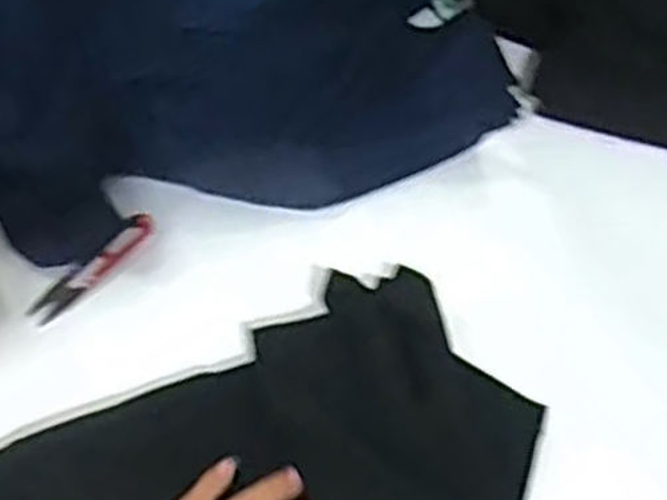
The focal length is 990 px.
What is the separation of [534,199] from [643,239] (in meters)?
0.088

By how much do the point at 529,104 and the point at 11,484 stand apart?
0.526 metres

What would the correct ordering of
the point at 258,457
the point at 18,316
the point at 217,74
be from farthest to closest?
the point at 217,74
the point at 18,316
the point at 258,457

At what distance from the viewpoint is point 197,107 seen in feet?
2.629

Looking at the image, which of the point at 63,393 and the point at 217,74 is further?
the point at 217,74

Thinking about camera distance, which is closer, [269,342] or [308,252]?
[269,342]

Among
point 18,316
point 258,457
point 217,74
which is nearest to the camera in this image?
point 258,457

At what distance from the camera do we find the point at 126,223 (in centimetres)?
77.6

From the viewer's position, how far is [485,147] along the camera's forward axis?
0.835m

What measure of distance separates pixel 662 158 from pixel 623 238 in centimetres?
11.0

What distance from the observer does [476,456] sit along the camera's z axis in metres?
0.663

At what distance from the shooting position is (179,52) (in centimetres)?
78.4

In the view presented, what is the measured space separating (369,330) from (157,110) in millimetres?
263

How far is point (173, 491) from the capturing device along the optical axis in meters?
0.629

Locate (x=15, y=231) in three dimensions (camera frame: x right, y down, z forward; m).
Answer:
(-0.258, -0.015, 0.796)

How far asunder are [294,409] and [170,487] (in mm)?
95

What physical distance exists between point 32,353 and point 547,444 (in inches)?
14.31

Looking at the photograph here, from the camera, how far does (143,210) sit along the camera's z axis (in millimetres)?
790

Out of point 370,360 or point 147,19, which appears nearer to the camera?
point 370,360

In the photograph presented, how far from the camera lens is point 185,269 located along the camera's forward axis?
2.465ft

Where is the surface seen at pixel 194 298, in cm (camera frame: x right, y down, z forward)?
(-10.2, 3.6, 72.8)

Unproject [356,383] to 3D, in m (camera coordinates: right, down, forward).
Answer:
(0.015, 0.090, 0.671)

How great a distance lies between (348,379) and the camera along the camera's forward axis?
671mm
